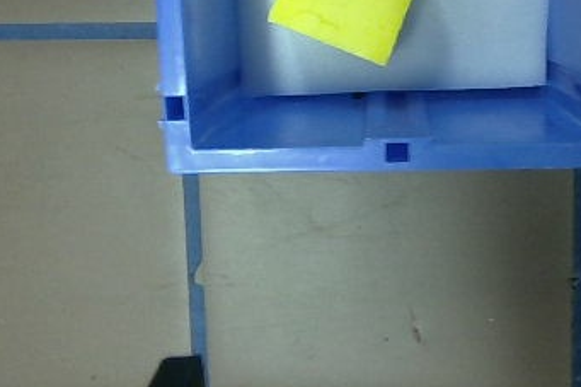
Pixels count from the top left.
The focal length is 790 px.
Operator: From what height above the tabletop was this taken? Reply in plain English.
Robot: The camera is 18.4 inches above the tabletop.
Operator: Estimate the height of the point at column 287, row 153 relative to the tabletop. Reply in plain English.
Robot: Relative to the tabletop, the height of the point at column 287, row 153 is 5.4 inches.
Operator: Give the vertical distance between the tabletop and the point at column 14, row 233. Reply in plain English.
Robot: Relative to the tabletop, the height of the point at column 14, row 233 is 0.0 inches.
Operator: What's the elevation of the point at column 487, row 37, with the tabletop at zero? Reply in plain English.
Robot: Measured up from the tabletop, the point at column 487, row 37 is at 1.3 inches.
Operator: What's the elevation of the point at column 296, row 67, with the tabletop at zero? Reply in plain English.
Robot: Measured up from the tabletop, the point at column 296, row 67 is at 1.5 inches.
